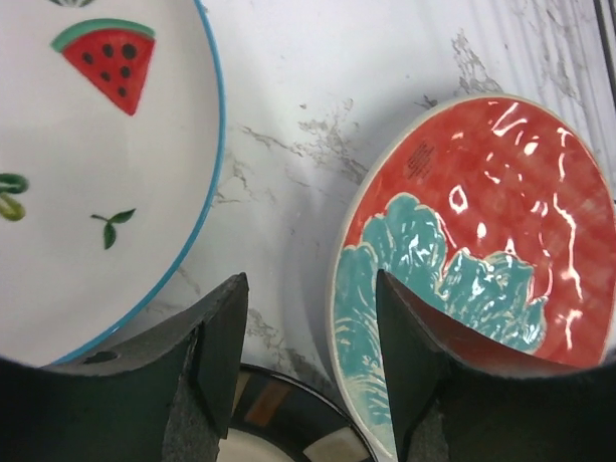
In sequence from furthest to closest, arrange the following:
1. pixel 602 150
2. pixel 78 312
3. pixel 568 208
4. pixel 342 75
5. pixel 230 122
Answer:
pixel 602 150
pixel 568 208
pixel 342 75
pixel 230 122
pixel 78 312

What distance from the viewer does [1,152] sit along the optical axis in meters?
0.144

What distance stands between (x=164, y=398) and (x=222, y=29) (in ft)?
0.537

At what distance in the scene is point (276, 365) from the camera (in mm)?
198

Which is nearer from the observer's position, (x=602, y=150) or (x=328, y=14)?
(x=328, y=14)

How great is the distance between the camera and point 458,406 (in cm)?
6.1

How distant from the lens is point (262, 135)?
18.8 centimetres

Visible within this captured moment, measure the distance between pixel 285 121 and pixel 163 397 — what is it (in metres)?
0.150

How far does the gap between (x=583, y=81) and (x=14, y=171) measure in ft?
1.117

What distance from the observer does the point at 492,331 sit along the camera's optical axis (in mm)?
241

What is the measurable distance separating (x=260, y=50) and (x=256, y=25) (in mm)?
11

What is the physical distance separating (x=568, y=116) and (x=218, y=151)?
0.818ft

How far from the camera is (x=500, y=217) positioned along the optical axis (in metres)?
0.236

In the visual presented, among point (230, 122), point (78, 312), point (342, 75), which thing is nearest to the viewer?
point (78, 312)

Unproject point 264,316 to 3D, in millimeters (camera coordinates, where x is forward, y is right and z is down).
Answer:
(194, -21, 42)

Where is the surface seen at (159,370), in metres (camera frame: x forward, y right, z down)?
(0.065, -0.025, 0.023)

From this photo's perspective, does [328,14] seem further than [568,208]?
No

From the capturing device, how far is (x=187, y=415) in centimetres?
7.9

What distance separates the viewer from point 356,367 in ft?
0.621

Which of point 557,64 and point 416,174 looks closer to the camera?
point 416,174

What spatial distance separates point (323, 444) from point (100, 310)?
11.9cm

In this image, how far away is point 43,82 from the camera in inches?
5.79

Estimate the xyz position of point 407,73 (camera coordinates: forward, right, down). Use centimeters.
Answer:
(21.7, 5.5, -8.7)
